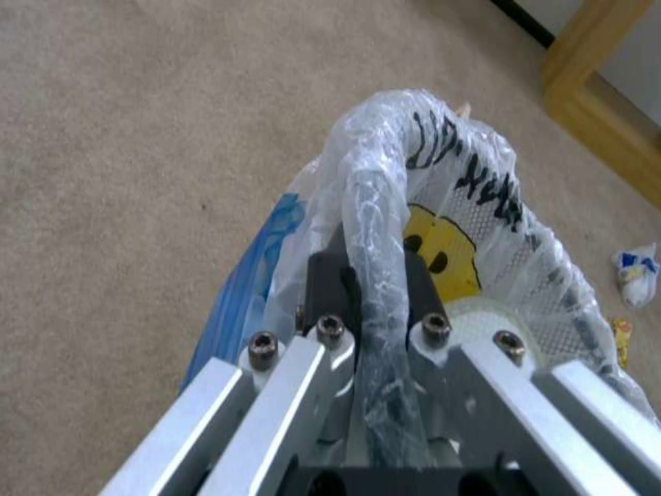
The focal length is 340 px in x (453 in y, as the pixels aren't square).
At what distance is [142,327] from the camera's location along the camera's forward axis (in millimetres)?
358

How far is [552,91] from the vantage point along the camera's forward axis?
122.4cm

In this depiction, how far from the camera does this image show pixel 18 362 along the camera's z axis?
0.996 feet

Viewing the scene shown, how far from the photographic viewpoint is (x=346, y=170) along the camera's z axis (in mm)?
120

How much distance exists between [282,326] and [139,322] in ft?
0.973

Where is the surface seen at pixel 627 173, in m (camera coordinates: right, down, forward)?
(1.056, -0.198, 1.174)

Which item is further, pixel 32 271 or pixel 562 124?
pixel 562 124

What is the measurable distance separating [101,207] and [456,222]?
40.3 cm

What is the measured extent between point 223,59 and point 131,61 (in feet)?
0.496

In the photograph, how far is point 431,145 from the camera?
6.56 inches

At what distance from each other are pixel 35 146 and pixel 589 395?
1.770ft

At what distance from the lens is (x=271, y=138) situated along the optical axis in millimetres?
563

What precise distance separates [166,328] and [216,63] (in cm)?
38.5

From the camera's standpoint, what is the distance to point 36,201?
1.211 ft

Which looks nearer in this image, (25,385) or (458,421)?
(458,421)

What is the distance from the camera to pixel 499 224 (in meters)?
0.213

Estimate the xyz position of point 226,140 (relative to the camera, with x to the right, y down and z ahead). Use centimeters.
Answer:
(-16.5, -12.7, 52.2)

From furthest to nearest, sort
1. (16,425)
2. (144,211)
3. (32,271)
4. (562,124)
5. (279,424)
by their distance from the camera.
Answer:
(562,124) → (144,211) → (32,271) → (16,425) → (279,424)

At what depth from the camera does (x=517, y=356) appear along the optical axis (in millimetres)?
86

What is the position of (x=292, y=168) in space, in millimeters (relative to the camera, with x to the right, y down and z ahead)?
(-63, -100, 553)

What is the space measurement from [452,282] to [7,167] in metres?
0.484

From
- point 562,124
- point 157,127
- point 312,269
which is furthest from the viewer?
point 562,124

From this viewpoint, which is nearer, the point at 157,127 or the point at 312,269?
the point at 312,269
